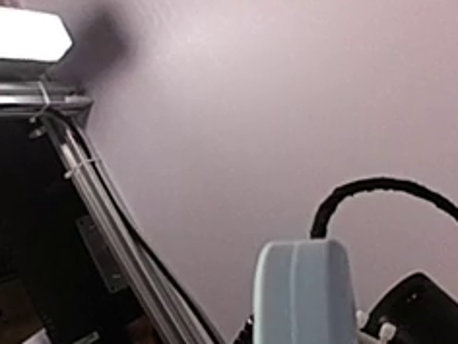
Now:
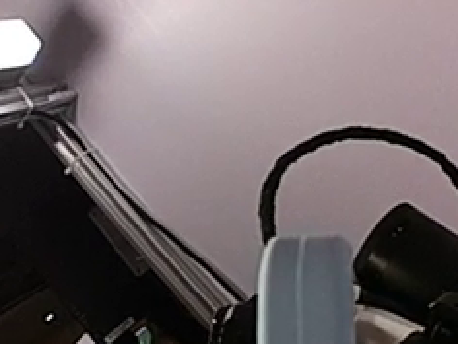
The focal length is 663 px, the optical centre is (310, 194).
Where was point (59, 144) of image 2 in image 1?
[64, 147]
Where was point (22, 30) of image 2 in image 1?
[56, 26]
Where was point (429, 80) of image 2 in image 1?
[443, 160]
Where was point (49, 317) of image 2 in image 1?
out of view
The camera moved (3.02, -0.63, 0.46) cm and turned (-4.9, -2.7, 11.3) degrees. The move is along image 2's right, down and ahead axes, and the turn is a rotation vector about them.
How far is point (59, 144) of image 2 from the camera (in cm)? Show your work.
In image 1: (64, 147)
Lens distortion: too large to triangulate
Estimated depth ≈ 74.2 cm
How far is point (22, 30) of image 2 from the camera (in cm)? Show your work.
In image 1: (56, 26)
Lens distortion: too large to triangulate
Estimated depth ≈ 64.6 cm
